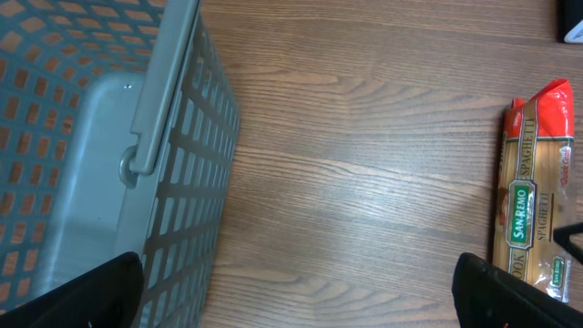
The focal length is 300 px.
With point (191, 128) set to zero depth, point (456, 179) sits at 0.172 metres.
Point (334, 63) sits 0.430 metres from the camera.
Judging by eye, point (311, 142) is 0.418 metres from the camera.
In camera coordinates, point (360, 41) has a depth of 0.432 metres.
